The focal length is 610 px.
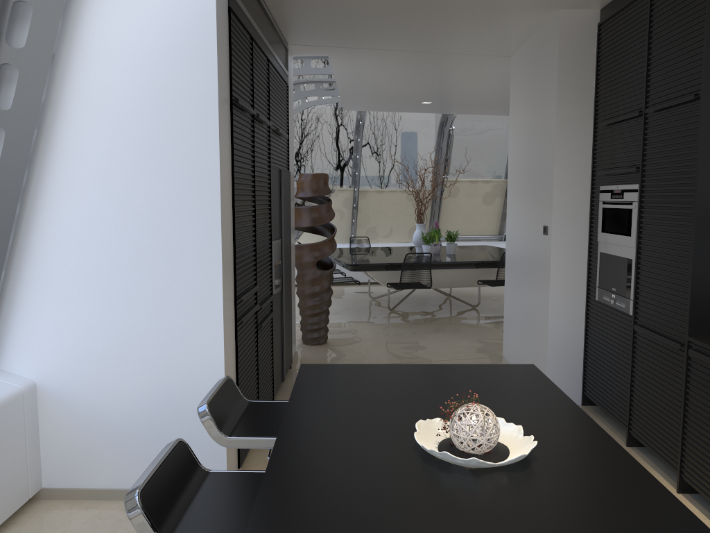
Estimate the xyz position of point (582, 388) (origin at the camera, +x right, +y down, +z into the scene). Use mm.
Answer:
(1727, 928, 4663)

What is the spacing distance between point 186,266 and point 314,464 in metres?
1.69

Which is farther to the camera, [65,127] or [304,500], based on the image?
[65,127]

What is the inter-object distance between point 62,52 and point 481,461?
8.89 ft

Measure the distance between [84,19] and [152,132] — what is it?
0.62m

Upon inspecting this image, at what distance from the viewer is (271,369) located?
457 cm

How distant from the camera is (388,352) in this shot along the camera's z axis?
6269 millimetres

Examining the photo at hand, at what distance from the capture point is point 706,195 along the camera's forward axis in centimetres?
311

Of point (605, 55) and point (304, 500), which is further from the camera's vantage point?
point (605, 55)

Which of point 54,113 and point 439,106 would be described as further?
point 439,106

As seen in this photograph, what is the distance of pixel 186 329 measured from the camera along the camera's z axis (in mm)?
3112

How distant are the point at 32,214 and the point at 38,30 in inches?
34.5

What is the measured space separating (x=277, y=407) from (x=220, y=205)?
111 centimetres

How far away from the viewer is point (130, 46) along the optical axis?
2965mm

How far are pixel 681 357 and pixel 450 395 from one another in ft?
5.67

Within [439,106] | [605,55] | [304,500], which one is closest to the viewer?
[304,500]

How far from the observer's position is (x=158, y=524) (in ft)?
4.97

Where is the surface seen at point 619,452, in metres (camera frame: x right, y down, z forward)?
(0.75, 0.52, 1.74)

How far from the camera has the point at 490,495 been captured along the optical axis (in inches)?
58.3

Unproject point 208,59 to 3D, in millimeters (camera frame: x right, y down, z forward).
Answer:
(-707, -997, 2963)

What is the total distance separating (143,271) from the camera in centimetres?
309

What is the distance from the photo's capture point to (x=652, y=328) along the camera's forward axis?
360 centimetres

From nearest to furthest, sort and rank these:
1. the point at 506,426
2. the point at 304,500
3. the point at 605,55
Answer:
the point at 304,500 → the point at 506,426 → the point at 605,55
